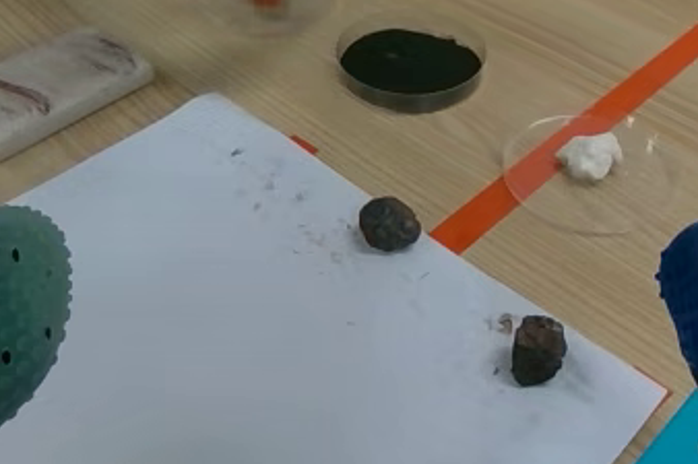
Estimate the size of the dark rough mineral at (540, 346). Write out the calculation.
Actual size ≈ 2.7 cm
Edge pixels: (540, 316), (540, 382)
Size in pixels = 382 − 316 = 66 px
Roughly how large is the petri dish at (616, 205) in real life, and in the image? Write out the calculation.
Actual size ≈ 9.1 cm
Edge pixels: (504, 175), (672, 175)
Size in pixels = 672 − 504 = 168 px
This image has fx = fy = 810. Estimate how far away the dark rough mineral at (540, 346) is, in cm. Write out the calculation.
Distance = focal length × actual size / size in pixels = 810 × 2.7 / 66 = 33.1 cm
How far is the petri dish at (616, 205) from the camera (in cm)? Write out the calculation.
Distance = focal length × actual size / size in pixels = 810 × 9.1 / 168 = 43.9 cm
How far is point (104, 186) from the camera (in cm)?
41.3
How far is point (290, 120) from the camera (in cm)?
45.5
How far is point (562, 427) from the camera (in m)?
0.327
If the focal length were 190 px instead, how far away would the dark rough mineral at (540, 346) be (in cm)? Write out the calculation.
Distance = focal length × actual size / size in pixels = 190 × 2.7 / 66 = 7.8 cm
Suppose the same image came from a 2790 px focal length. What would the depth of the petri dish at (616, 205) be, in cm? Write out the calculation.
Distance = focal length × actual size / size in pixels = 2790 × 9.1 / 168 = 151.1 cm
